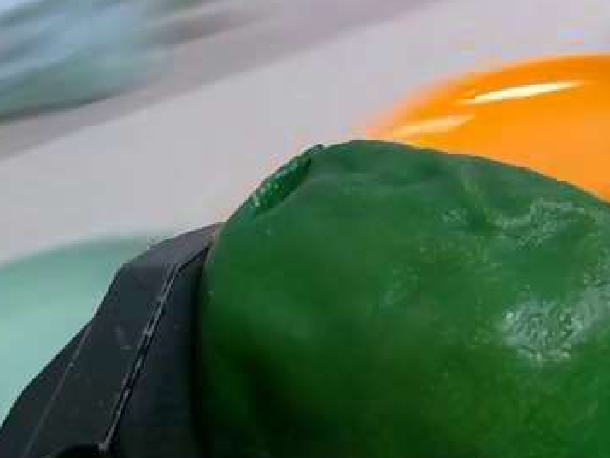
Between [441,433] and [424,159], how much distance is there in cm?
3.4

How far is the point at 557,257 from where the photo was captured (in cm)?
6.8

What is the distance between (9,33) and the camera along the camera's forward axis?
0.457 m

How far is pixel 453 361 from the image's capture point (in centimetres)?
6.2

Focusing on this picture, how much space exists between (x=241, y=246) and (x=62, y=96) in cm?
33.3

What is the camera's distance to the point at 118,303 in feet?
0.242

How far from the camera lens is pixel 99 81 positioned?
38.5 cm

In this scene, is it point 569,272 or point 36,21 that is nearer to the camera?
point 569,272

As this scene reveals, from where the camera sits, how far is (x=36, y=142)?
346 mm

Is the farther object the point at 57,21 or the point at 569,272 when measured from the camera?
the point at 57,21

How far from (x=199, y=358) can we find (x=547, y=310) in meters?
0.038

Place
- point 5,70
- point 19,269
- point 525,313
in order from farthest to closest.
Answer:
point 5,70
point 19,269
point 525,313

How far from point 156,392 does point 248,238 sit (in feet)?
0.063

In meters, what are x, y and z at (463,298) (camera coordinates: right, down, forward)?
(0.015, 0.007, 0.065)

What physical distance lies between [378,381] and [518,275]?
0.69 inches

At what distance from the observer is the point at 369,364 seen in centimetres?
6.5

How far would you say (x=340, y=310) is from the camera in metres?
0.067

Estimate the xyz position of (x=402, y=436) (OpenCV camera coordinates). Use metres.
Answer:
(0.009, 0.019, 0.064)

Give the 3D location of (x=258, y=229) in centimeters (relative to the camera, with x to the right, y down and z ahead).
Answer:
(-0.5, 0.0, 7.8)

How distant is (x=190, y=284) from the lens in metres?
0.080

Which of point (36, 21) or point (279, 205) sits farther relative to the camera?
point (36, 21)

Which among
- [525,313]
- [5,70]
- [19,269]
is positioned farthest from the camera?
[5,70]
